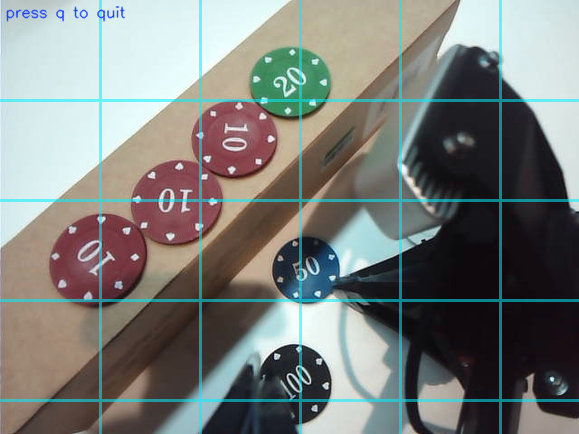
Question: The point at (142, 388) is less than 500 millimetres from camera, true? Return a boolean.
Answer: true

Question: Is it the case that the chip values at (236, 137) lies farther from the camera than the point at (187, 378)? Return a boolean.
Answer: false

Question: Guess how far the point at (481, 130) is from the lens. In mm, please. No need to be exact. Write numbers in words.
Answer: one hundred thirteen millimetres

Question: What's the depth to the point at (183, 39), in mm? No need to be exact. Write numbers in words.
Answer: two hundred eighty-six millimetres

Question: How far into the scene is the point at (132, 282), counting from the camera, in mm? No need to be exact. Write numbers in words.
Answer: one hundred sixty-six millimetres

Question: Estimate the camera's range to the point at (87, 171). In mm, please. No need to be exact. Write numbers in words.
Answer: two hundred fifty-five millimetres

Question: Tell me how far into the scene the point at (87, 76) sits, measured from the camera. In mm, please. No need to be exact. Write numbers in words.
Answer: two hundred seventy-six millimetres

